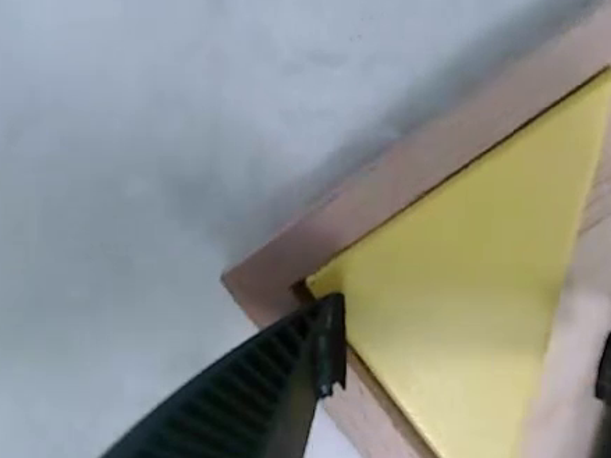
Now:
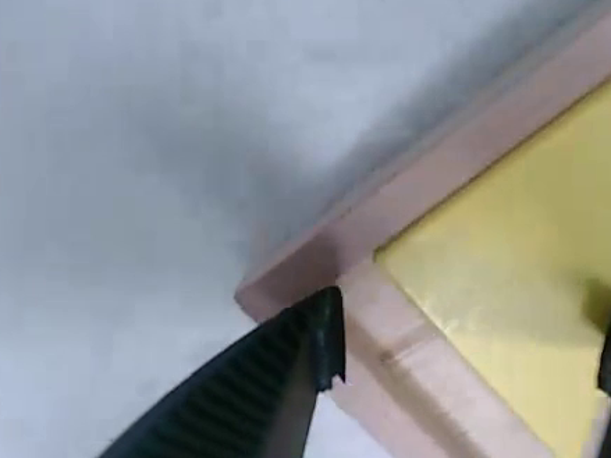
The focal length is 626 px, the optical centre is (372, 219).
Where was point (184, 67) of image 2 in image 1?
[198, 55]
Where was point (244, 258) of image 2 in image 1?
[238, 255]
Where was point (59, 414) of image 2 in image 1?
[19, 425]
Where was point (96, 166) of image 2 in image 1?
[97, 151]
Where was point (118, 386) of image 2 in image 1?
[89, 395]
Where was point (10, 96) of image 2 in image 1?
[18, 74]
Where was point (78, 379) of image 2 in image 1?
[46, 385]
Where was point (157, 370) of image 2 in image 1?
[133, 378]
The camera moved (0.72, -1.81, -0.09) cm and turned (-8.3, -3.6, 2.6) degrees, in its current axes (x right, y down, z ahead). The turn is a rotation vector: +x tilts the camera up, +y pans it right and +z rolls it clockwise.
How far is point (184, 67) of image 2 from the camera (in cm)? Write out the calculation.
In image 1: (198, 55)
Lens distortion: small
Without the rotation = (198, 55) rotated by (8.3, 3.6, -2.6) degrees = (223, -35)
Shift in y = -35 - 67 = -102 px
Pixels from centre = -35 - 219 = -254 px
Depth = (focal length * move down - pixels from centre * move ahead) / shift = (626 * (-1.81) - (-254) * (-0.09)) / (-102) = (-1133.06 - 22.86) / (-102) = -1155.92 / (-102) = 11.3 cm
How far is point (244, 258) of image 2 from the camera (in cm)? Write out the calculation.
In image 1: (238, 255)
Lens distortion: small
Without the rotation = (238, 255) rotated by (8.3, 3.6, -2.6) degrees = (278, 169)
Shift in y = 169 - 258 = -89 px
Pixels from centre = 169 - 219 = -50 px
Depth = (focal length * move down - pixels from centre * move ahead) / shift = (626 * (-1.81) - (-50) * (-0.09)) / (-89) = (-1133.06 - 4.5) / (-89) = -1137.56 / (-89) = 12.8 cm
